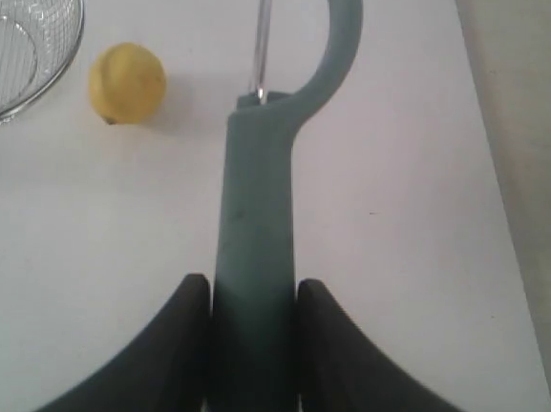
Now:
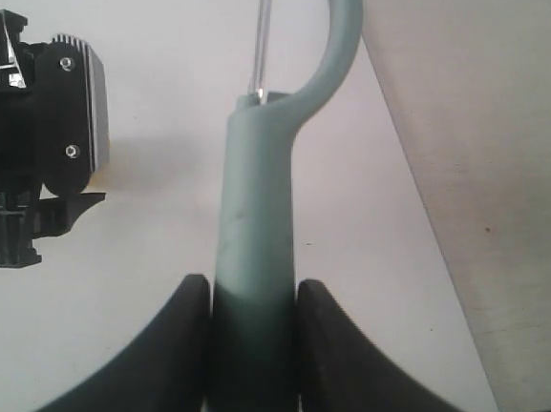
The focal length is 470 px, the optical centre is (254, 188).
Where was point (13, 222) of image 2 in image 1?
moved
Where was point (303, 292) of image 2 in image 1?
on the gripper
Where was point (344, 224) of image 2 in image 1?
[408, 193]
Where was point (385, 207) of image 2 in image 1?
[455, 178]
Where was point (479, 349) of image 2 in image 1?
[541, 342]
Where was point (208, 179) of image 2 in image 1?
hidden
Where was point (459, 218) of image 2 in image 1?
[534, 198]
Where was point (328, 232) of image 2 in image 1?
[390, 200]
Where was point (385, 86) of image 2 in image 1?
[466, 37]
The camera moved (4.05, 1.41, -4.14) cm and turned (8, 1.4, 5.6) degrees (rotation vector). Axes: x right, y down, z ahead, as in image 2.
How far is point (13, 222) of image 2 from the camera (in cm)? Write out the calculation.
Match in image 1: it moved, so can't triangulate
Estimated depth: about 24.9 cm
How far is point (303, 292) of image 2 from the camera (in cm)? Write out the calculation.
Match in image 1: it moves with the camera, so can't triangulate
Estimated depth: about 10.9 cm
